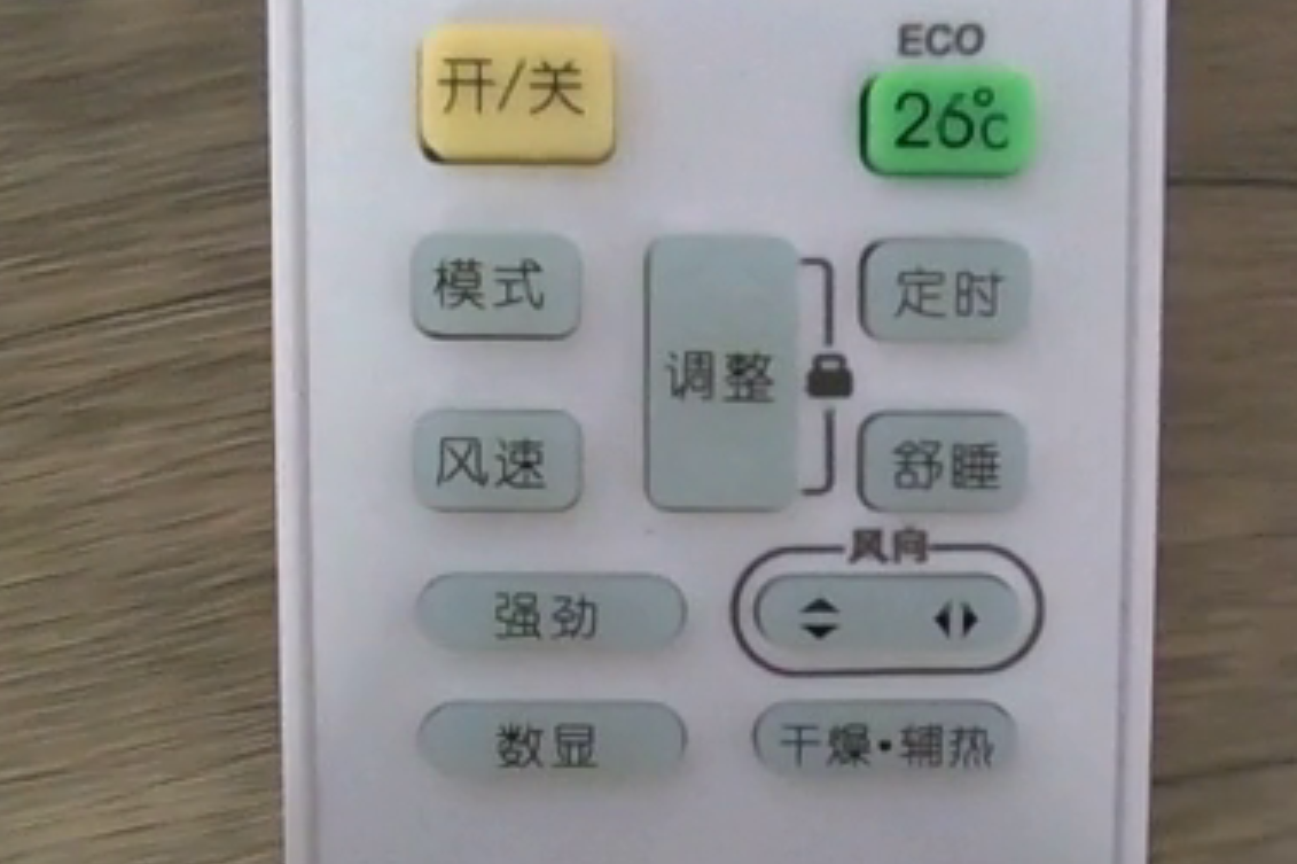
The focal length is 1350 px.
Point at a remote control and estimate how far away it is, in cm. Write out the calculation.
Pixel: (717, 43)
Endpoints: (280, 519), (1154, 519)
Span in the image = 1154 - 280 = 874 px
Physical span: about 5.3 cm
Depth = focal length * physical span / span in the image = 1350 * 5.3 / 874 = 8.2 cm
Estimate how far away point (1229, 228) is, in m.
0.100
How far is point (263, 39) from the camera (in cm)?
9.9
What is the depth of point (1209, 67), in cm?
9.9
